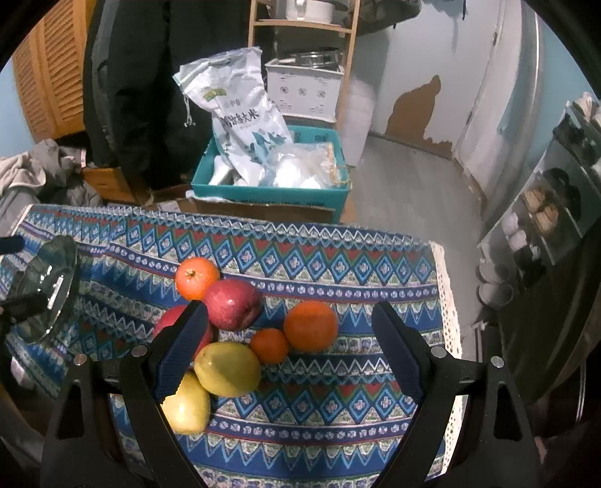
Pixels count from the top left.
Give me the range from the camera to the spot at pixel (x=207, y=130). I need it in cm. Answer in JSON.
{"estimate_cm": 54.9}
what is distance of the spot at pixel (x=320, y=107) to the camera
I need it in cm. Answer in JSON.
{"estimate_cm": 59.8}
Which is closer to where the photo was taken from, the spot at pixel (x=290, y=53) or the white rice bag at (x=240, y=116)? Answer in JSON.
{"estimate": "white rice bag at (x=240, y=116)"}
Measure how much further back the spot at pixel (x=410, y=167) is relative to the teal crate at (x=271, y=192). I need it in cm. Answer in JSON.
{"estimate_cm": 73.9}
